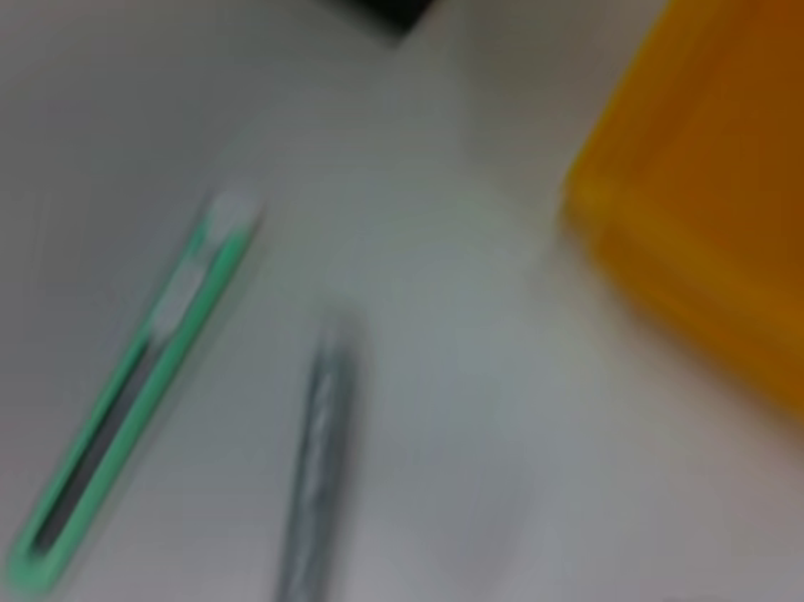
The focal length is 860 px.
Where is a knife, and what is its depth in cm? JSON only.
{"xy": [136, 410], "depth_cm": 26.4}
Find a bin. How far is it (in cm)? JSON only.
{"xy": [771, 203], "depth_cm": 28.9}
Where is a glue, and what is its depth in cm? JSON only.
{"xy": [317, 475], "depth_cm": 26.3}
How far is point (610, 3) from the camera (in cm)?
31.4
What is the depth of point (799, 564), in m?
0.264
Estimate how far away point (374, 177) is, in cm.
29.1
